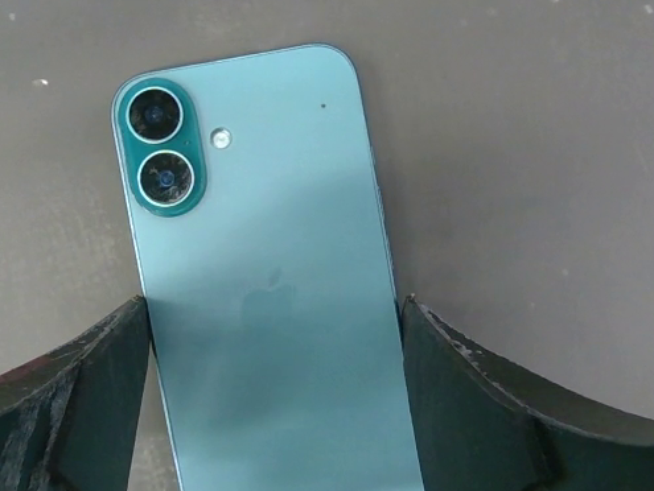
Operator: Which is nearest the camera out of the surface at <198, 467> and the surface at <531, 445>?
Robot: surface at <531, 445>
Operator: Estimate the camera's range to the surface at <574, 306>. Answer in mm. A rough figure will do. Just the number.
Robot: 158
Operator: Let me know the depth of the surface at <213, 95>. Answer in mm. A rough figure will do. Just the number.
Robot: 143
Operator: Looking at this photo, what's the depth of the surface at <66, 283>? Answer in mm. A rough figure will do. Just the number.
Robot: 149
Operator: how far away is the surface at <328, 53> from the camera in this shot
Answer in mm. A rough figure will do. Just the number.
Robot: 146
